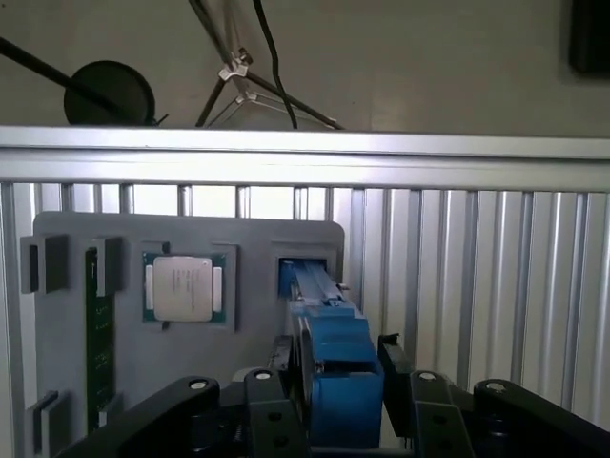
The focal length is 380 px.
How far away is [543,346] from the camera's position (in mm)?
271

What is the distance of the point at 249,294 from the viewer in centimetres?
24.7

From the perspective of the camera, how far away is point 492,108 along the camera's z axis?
1.06 metres

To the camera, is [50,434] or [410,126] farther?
[410,126]

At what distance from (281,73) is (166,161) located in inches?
34.19

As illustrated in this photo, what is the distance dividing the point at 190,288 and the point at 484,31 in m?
1.17

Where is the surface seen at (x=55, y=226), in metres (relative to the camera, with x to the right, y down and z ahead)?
(-0.162, -0.005, 0.244)

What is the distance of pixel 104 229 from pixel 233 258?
0.09 meters

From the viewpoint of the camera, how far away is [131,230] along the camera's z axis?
244 mm

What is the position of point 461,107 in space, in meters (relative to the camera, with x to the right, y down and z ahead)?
(0.443, -0.358, 1.057)

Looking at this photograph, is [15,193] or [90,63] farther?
[90,63]

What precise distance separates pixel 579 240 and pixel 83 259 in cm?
33.3

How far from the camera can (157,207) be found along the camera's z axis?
25.3cm

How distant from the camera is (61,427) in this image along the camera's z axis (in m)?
0.24

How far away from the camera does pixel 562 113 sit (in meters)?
1.07

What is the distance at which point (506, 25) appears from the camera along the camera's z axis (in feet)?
3.46

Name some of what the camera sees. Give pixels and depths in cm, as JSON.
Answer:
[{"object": "green memory stick", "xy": [92, 334], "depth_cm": 23.5}]

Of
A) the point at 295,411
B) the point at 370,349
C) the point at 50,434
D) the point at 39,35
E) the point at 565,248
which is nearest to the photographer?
the point at 295,411
